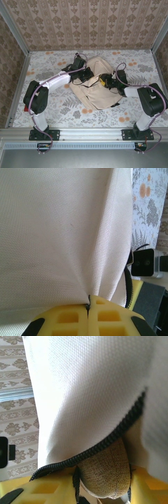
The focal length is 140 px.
Question: How distant is the pencil case near x=105, y=470 from the gripper fingertips, in centimeters?
Answer: 1.8 cm

